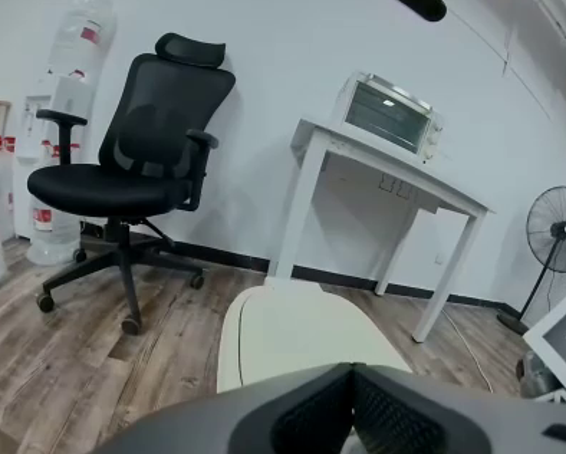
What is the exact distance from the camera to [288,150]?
1.127 meters

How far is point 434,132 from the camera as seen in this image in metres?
0.680

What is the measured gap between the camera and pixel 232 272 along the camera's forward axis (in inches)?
46.98

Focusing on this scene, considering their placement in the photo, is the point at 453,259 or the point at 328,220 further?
the point at 328,220

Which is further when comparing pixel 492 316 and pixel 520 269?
pixel 520 269

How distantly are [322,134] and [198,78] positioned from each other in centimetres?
75.8

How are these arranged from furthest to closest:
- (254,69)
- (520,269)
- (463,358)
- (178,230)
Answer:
1. (520,269)
2. (178,230)
3. (254,69)
4. (463,358)

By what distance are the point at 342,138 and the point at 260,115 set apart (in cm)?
65.0

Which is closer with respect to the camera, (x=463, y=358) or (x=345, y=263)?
(x=463, y=358)

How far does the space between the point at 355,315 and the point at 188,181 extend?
808 millimetres

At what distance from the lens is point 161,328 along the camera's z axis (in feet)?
2.247

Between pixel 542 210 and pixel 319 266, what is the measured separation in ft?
6.333

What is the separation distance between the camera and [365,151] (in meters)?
0.600

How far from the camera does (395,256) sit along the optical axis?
1.208 meters

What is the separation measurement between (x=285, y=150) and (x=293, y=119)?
0.531 feet

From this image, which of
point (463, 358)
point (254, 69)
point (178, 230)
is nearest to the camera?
point (463, 358)

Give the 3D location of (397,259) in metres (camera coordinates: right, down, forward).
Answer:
(0.707, 0.194, 1.209)

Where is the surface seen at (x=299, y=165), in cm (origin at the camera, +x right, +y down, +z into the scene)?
(7.9, -32.3, 114.6)

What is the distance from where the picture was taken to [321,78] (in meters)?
1.037

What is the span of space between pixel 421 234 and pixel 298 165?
0.930m

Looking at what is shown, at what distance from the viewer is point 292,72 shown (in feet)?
3.387

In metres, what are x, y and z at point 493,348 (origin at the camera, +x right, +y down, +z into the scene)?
(1.264, 0.744, 0.787)

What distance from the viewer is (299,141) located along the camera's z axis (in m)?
0.863
